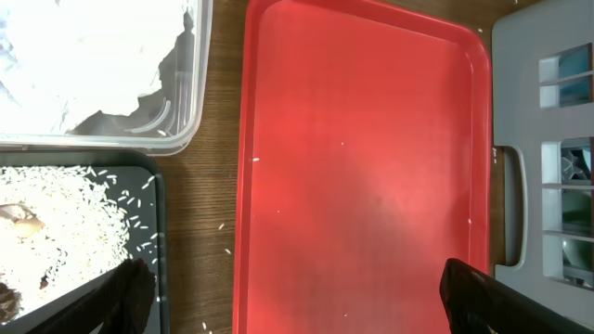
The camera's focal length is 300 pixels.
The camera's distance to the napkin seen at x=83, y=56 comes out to 200 millimetres.
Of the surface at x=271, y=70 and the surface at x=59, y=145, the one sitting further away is the surface at x=271, y=70.
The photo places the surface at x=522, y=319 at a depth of 61 millimetres.
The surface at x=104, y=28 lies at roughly 203 millimetres from the camera.
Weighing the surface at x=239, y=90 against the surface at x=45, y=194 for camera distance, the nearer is the surface at x=45, y=194.
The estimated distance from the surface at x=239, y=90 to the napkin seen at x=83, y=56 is 117 millimetres.
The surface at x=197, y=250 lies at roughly 257 millimetres from the camera.
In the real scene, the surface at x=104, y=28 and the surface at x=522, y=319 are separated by 260 millimetres, point to point.
